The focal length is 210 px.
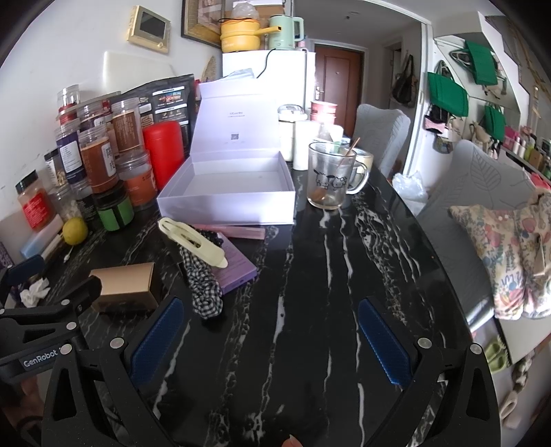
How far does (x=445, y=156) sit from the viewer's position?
1492 millimetres

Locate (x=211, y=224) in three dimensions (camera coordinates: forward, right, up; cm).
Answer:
(33.6, -9.7, 1.7)

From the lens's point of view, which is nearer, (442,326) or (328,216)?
(442,326)

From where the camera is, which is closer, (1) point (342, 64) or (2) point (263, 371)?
(2) point (263, 371)

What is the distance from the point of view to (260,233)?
31.0 cm

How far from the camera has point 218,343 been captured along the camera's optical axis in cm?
18.8

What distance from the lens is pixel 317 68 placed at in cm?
287.4

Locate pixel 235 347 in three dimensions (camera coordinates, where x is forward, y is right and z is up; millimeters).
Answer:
(187, -35, -111)

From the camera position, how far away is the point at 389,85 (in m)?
2.12

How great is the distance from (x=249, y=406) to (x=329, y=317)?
126mm

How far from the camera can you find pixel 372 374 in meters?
0.16

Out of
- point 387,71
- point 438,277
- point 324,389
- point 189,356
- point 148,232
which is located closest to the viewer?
point 324,389

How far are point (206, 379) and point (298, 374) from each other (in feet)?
0.28

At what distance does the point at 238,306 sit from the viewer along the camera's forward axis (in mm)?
225

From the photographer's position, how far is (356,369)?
6.44 inches

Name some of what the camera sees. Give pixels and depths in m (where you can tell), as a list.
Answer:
- purple box (236, 272): 0.244 m
- hair clip (193, 241): 0.231 m
- gold box (127, 285): 0.191 m
- white gift box (234, 193)
- glass mug (327, 179)

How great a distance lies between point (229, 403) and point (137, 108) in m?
0.48

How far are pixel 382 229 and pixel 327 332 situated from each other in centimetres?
22.8
